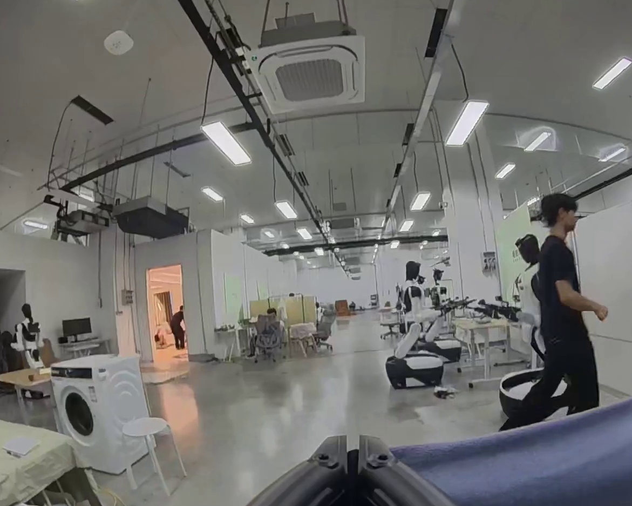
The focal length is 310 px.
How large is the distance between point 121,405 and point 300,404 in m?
2.09

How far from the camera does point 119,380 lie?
6.353ft

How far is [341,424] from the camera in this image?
256.4 cm

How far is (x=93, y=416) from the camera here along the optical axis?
1649 millimetres

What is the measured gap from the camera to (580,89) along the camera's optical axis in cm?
427.8

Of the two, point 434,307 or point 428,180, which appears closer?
point 434,307

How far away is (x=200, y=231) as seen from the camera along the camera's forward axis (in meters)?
7.38

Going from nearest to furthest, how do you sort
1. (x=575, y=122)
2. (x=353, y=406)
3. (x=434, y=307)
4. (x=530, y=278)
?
1. (x=530, y=278)
2. (x=353, y=406)
3. (x=434, y=307)
4. (x=575, y=122)

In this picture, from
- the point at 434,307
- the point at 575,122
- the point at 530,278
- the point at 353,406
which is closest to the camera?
the point at 530,278

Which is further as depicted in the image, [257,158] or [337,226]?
[337,226]

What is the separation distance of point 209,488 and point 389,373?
260.2cm

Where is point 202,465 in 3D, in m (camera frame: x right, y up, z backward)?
(-0.926, -1.550, -1.846)

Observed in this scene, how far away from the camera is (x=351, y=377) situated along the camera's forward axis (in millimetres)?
4403

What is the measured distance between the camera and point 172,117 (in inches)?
215.51

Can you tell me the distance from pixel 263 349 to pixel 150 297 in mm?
3494

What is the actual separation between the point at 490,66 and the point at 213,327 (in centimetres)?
803.6

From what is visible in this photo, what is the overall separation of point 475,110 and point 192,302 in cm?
696.7

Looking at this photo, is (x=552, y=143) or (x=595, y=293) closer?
(x=595, y=293)

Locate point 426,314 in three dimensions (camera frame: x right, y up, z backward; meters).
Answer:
(1.339, -0.720, -3.489)

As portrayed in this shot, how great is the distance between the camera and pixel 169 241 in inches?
293.53

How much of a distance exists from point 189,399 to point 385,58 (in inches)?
247.72

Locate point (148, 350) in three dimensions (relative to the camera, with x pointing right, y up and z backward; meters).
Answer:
(-4.414, -2.303, -6.957)

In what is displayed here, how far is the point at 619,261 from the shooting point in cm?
184.0
